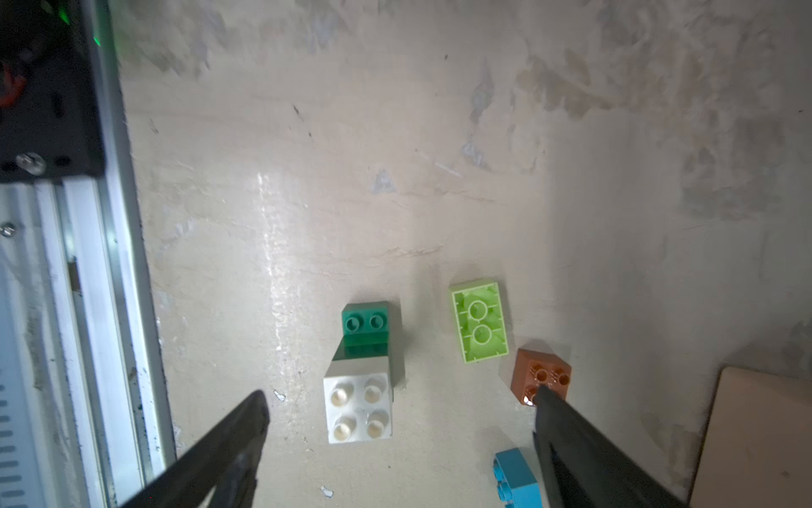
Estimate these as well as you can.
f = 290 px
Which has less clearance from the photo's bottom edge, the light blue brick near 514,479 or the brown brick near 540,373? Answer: the light blue brick
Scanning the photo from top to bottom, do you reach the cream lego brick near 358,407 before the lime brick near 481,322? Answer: no
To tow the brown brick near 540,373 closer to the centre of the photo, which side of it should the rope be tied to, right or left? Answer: left
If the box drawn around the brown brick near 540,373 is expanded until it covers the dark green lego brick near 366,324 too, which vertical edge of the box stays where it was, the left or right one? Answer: right
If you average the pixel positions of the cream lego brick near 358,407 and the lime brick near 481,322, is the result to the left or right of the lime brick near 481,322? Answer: left
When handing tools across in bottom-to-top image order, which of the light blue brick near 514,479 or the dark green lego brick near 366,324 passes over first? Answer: the light blue brick
